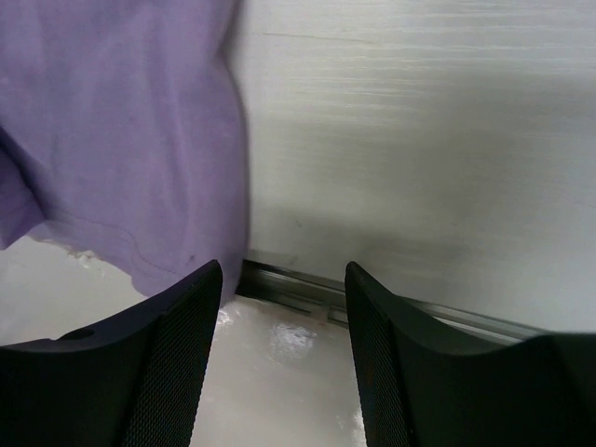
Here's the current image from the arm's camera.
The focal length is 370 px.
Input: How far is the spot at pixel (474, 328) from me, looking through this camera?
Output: That's 0.143 m.
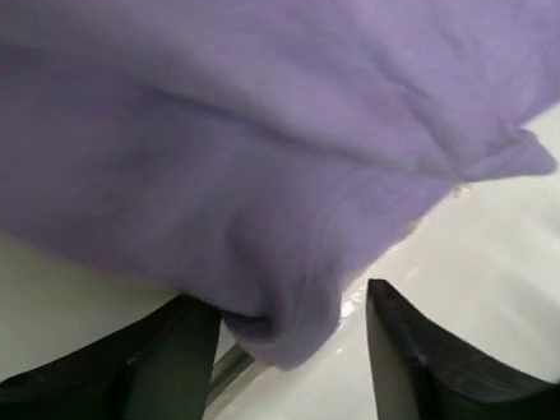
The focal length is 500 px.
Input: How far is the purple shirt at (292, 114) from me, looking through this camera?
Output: That's 0.103 m.
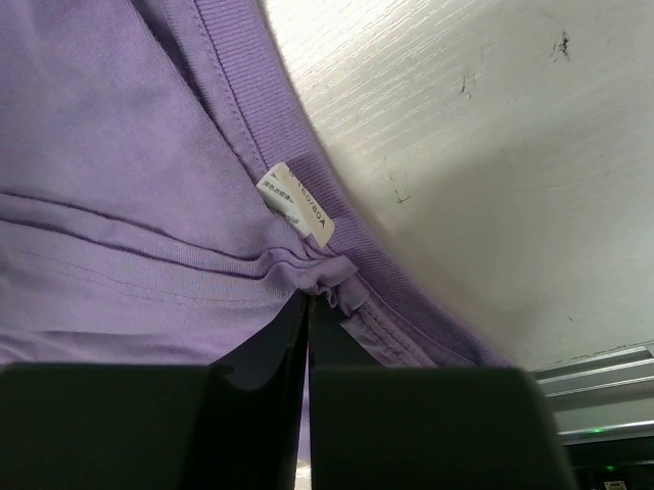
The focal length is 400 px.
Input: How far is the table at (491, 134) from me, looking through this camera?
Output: That's 0.105 m.
